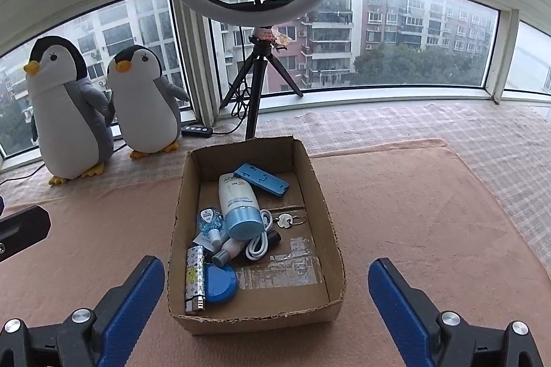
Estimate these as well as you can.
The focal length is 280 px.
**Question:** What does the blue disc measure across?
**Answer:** About 3.6cm.

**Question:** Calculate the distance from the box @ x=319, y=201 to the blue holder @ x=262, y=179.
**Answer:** About 10.4cm.

